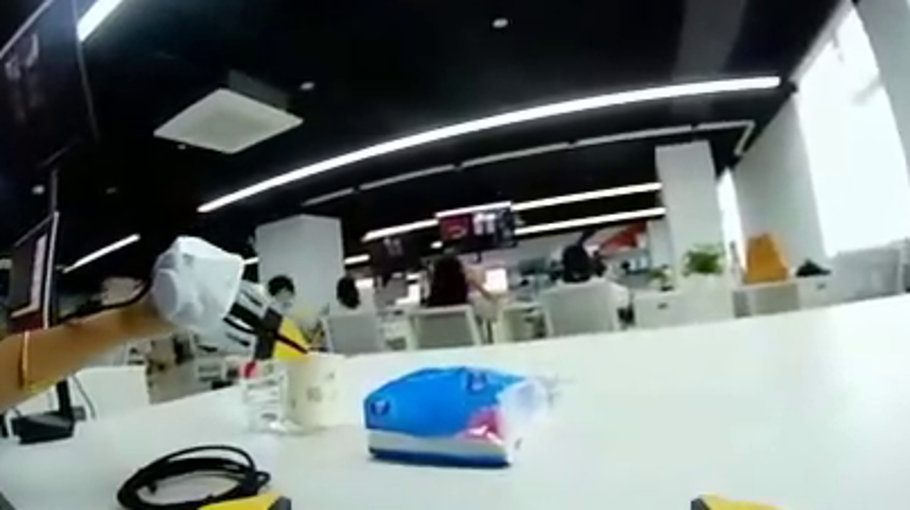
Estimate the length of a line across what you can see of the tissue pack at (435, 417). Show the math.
Actual size: about 14.6 cm
Endpoints: (364, 417), (534, 417)
Size in pixels = 534 - 364 = 170 px
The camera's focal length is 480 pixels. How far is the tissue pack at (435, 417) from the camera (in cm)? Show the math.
Depth = focal length * actual size / size in pixels = 480 * 14.6 / 170 = 41.2 cm
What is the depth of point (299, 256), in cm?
554.0
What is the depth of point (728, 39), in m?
3.52
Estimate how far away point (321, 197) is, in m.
5.68
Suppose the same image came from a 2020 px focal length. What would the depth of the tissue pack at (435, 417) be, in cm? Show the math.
Depth = focal length * actual size / size in pixels = 2020 * 14.6 / 170 = 173.5 cm
